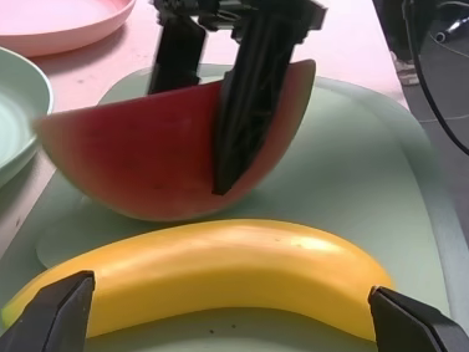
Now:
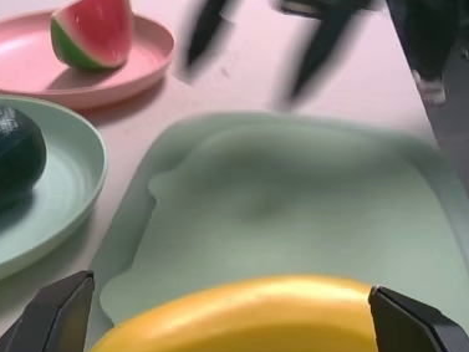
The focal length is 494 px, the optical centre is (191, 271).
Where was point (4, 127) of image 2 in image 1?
out of view
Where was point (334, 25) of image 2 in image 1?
out of view
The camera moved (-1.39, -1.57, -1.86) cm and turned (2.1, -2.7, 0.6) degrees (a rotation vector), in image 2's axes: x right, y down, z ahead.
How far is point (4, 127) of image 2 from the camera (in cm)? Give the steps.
Match in image 1: out of view, so can't triangulate
Estimated depth: about 26.7 cm
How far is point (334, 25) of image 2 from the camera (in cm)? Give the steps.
Match in image 1: out of view, so can't triangulate
Estimated depth: about 27.0 cm
